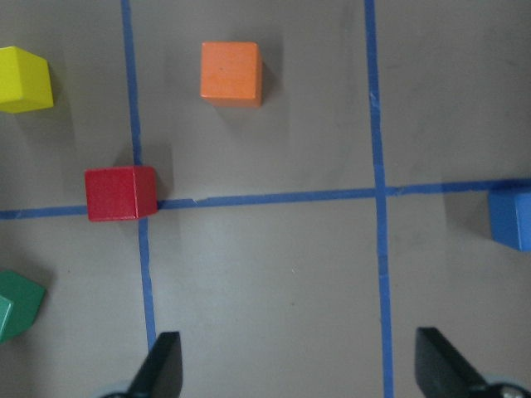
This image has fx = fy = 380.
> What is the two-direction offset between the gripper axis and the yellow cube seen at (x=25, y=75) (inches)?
Left by 9.5 inches, up by 6.2 inches
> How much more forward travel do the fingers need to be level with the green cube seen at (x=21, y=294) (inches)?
8.9 inches
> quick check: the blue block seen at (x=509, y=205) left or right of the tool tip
Right
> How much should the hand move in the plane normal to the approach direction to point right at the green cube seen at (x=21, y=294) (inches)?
Left by 10.4 inches, down by 2.4 inches
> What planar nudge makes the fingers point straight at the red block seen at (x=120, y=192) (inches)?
Left by 5.8 inches, up by 1.8 inches
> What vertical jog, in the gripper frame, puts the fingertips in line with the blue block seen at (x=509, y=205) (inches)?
Up by 1.4 inches
